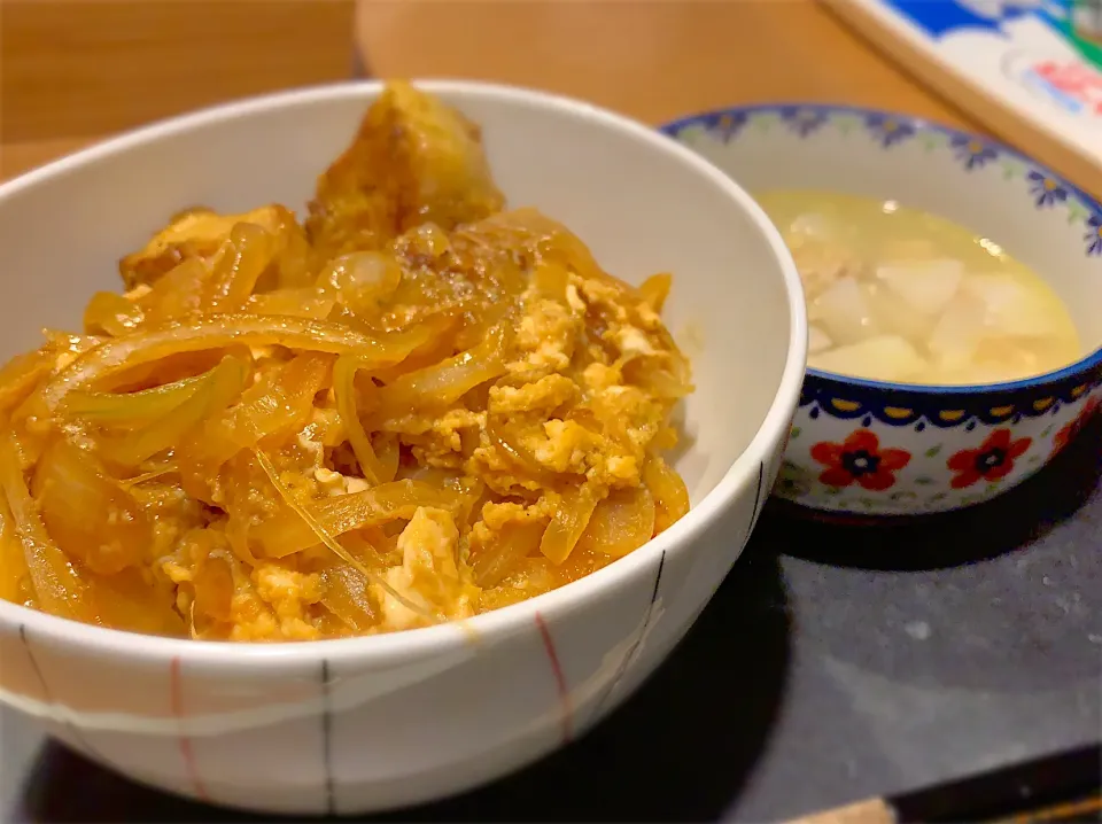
Camera distance of the sliced onion seen at (220, 339)? Answer: 249mm
how far away is pixel (232, 572) from the camera in this shot Answer: 239mm
How far into the scene is pixel (960, 401), counting from the camera? Answer: 273mm
Tell me the distance between the camera and pixel (365, 306). Answer: 263mm
Let me know the depth of pixel (91, 450). Answer: 238mm
